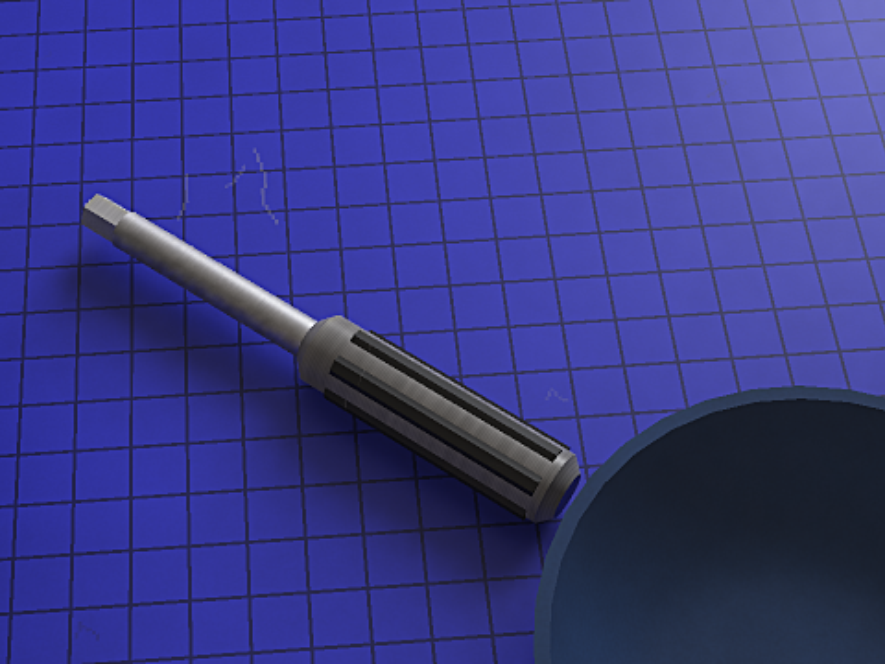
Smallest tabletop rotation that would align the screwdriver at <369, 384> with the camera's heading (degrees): 59°
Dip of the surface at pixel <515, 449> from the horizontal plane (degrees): 8°
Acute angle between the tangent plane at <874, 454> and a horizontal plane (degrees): 54°
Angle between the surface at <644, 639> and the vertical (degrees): 63°
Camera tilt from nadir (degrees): 32°
